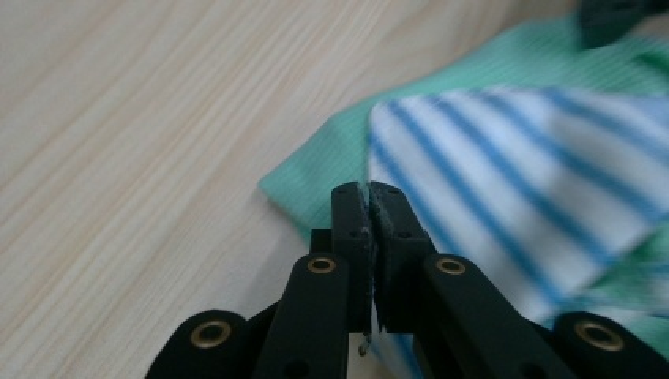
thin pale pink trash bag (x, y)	no thin pale pink trash bag in this image
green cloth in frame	yes
